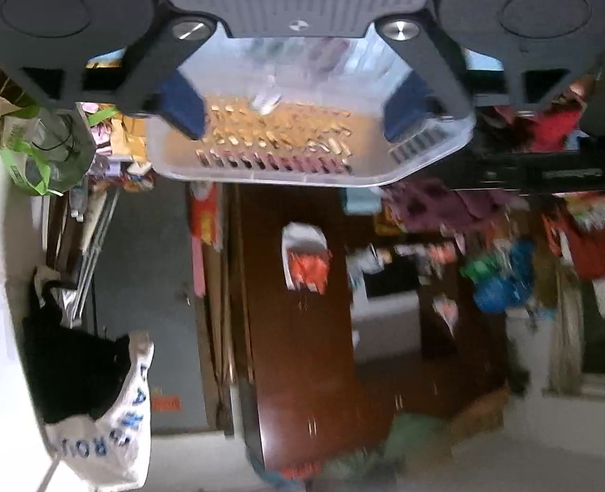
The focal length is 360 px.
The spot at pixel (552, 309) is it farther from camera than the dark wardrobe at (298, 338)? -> Yes
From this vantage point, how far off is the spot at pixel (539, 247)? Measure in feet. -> 9.9 feet from the camera.
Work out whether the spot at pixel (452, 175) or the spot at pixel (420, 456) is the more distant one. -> I'd go with the spot at pixel (420, 456).
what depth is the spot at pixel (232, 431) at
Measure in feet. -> About 8.9 feet.
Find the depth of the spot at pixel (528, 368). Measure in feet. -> Close to 10.9 feet.
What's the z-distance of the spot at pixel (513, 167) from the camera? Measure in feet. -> Roughly 0.6 feet.
